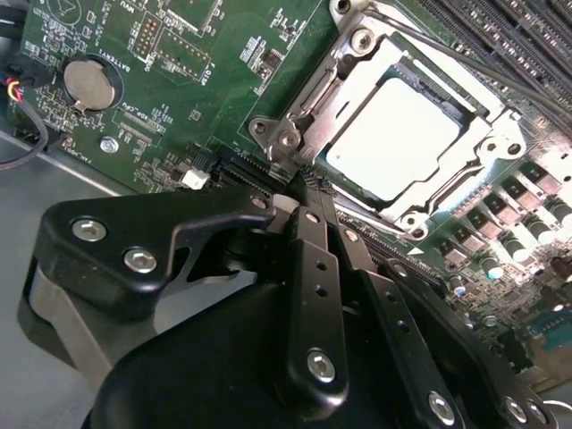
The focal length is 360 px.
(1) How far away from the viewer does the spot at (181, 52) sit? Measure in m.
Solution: Around 0.137 m.
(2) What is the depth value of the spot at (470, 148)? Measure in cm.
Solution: That's 14.5 cm.
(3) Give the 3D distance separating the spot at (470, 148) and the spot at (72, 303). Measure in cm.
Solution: They're about 14.7 cm apart.
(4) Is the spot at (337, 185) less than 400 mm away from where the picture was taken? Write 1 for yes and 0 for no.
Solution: 1
